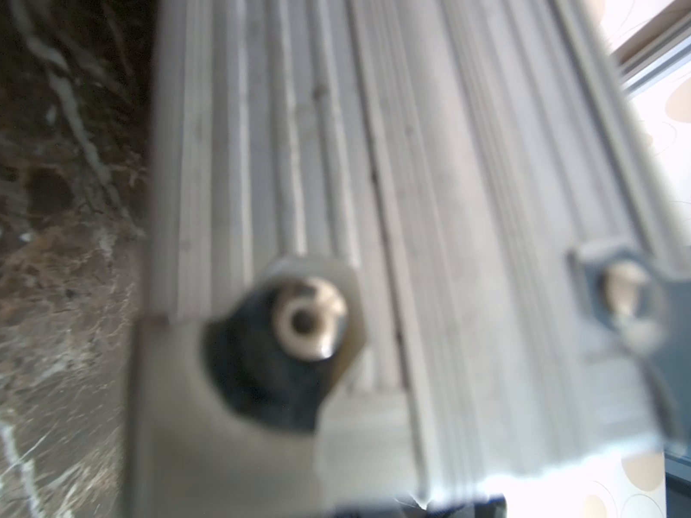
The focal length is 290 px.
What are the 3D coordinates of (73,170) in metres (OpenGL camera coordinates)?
(-0.085, 0.026, -0.083)

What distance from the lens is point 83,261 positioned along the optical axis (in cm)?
9.7

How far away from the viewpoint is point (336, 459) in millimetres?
47

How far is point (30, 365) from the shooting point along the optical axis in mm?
87

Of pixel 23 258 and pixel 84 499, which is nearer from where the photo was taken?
pixel 23 258

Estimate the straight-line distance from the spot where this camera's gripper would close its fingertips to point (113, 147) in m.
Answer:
0.116

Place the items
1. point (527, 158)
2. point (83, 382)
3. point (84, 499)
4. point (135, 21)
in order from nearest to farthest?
point (527, 158)
point (135, 21)
point (83, 382)
point (84, 499)

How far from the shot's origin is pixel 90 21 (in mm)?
77

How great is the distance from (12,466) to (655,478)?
93.9 centimetres

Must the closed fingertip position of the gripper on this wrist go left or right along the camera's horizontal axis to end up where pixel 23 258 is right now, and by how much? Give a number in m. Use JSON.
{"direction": "left", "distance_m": 0.083}

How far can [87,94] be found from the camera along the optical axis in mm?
82

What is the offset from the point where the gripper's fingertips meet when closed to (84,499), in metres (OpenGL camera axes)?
(-0.132, -0.072, -0.049)

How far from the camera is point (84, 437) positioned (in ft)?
0.424

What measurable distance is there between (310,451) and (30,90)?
10.3 cm

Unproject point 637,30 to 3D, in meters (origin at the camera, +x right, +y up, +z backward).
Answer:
(0.386, 0.285, -0.422)

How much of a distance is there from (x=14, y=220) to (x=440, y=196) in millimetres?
107

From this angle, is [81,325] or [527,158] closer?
[527,158]

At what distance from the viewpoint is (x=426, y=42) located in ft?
0.203

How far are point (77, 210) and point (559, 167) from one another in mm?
133

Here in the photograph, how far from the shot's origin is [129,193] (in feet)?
0.370

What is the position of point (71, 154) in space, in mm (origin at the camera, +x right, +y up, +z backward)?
(-84, 30, -81)

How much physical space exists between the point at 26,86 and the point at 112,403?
149 mm

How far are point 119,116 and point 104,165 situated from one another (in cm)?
1.7

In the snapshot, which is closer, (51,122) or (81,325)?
(51,122)

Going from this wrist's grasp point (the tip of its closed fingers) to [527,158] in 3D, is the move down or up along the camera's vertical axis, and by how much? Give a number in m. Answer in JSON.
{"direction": "up", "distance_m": 0.069}

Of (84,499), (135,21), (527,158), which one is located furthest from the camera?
(84,499)

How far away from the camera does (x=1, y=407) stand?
80mm
